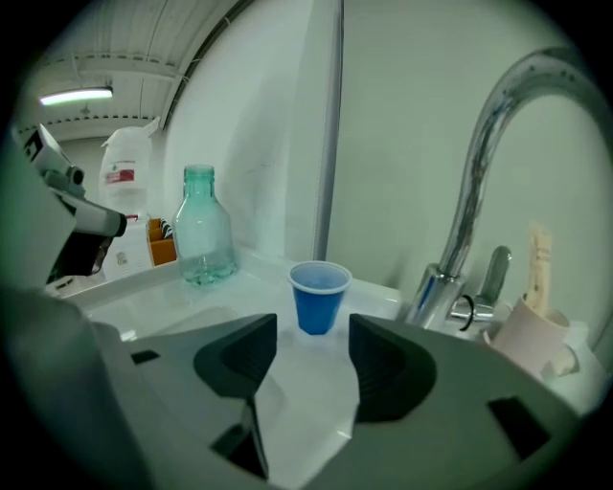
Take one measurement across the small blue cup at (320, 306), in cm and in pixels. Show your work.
Real span ≈ 9.7 cm
Opposite edges: (320, 261), (320, 334)
Apparent span = 334 - 261 = 73 px
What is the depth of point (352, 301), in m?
0.217
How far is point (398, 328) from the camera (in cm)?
6.5
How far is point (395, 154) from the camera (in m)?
0.261
